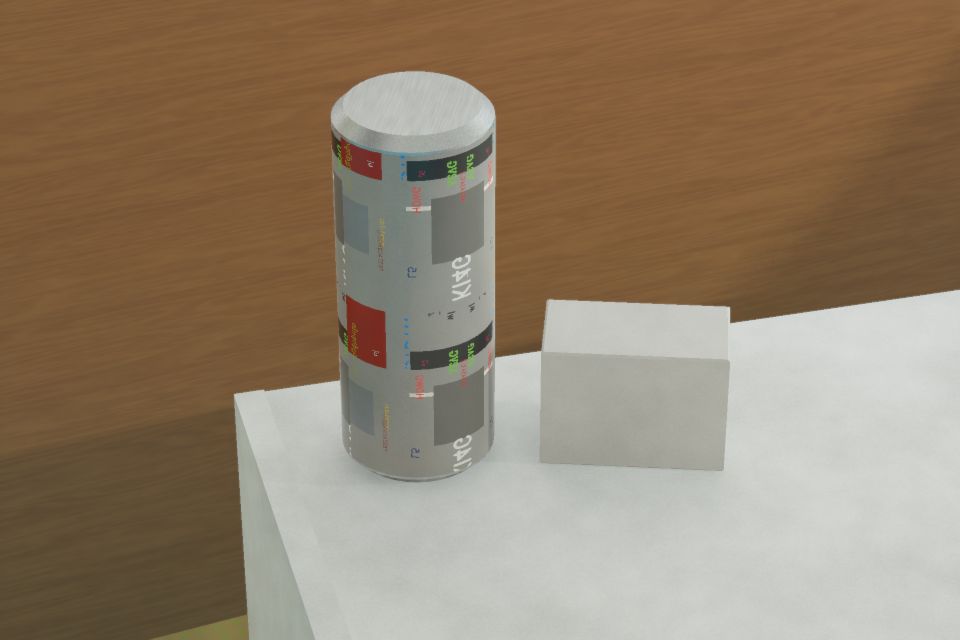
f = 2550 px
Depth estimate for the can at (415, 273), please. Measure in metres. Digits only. 0.82
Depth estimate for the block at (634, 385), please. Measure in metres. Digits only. 0.86
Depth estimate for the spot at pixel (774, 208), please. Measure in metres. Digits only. 1.89
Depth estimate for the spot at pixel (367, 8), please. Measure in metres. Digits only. 1.67
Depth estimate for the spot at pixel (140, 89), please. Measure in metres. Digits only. 1.64
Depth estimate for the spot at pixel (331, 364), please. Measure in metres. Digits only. 1.80
